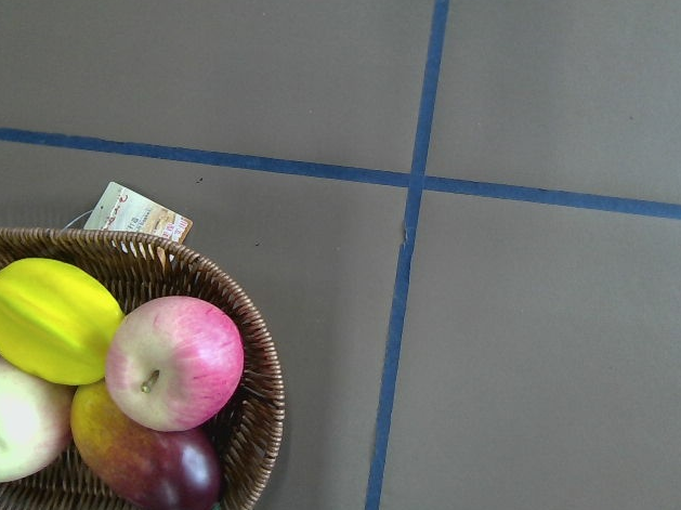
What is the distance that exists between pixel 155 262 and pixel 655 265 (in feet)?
1.132

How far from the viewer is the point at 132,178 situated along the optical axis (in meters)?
0.378

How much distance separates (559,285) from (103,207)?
0.336 meters

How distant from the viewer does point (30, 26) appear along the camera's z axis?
0.386 meters

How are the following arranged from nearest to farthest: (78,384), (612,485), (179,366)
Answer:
(179,366), (78,384), (612,485)

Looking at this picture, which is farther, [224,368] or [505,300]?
[505,300]

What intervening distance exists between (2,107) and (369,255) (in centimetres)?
30.7

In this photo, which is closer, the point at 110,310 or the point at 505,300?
the point at 110,310

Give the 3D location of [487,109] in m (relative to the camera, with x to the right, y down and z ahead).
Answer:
(0.104, -0.102, 0.352)

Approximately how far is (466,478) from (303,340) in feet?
0.497

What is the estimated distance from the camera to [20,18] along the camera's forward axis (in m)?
0.387

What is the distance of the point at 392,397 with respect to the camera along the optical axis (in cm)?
36.1

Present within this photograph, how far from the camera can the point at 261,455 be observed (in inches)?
13.20

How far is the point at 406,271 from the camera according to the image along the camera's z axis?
0.360m

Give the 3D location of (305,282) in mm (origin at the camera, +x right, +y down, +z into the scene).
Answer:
(-25, 20, 367)

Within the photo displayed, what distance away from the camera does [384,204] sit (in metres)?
0.360

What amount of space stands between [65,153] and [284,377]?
9.40 inches

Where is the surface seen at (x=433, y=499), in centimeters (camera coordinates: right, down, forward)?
(6.7, 17.5, 35.9)

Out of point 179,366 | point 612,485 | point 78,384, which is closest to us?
point 179,366

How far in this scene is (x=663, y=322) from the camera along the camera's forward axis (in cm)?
34.2

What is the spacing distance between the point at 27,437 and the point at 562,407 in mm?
352

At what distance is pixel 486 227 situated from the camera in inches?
13.90
